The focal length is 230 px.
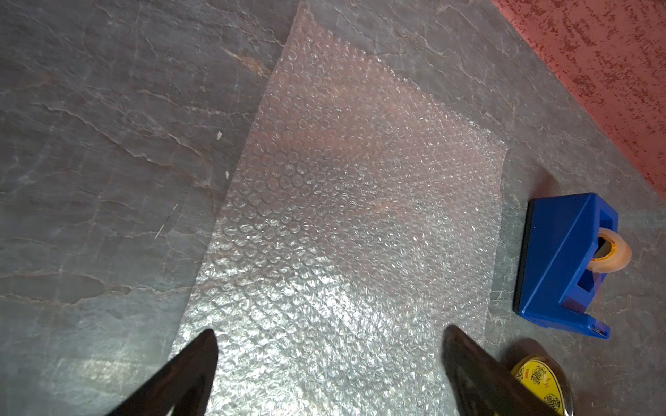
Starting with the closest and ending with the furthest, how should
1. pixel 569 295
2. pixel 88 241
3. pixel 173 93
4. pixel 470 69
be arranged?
1. pixel 88 241
2. pixel 173 93
3. pixel 569 295
4. pixel 470 69

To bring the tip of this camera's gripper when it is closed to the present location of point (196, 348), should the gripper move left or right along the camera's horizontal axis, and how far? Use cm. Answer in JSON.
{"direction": "left", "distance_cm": 4.7}

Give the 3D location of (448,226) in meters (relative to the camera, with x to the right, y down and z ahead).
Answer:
(0.134, 0.022, 0.266)

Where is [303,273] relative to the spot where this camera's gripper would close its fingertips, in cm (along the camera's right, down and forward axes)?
(-2.3, 0.3, 10.1)

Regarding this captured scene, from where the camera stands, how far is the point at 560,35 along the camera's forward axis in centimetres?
36.8

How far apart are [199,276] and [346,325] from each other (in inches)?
4.96

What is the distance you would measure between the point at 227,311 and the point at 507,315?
32.7 cm

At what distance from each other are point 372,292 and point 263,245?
0.109m

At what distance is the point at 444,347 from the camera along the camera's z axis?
0.094 m

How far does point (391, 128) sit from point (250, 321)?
8.45 inches

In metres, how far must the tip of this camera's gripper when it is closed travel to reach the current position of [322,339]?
0.116

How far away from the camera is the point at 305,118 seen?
8.31 inches

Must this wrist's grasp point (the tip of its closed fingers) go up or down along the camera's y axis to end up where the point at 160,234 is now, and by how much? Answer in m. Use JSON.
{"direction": "up", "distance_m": 0.032}

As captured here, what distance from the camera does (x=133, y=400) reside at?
0.202 ft

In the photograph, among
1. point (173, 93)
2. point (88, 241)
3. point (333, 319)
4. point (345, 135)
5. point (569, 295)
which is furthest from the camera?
point (569, 295)

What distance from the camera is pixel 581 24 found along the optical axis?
346mm

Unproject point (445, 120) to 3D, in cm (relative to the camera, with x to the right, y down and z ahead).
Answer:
(13.7, -9.7, 28.0)

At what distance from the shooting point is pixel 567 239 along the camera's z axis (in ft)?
0.910

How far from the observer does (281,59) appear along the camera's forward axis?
20.6 centimetres

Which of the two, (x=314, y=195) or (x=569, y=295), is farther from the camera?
(x=569, y=295)

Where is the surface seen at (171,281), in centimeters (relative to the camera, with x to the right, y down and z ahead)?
(-11.0, 4.9, 16.1)

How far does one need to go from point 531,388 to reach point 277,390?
1.092 ft

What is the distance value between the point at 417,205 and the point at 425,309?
0.332ft

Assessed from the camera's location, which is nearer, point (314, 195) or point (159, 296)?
point (159, 296)

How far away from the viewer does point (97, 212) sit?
0.488ft

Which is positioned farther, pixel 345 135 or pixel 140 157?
pixel 345 135

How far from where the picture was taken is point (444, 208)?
26.7cm
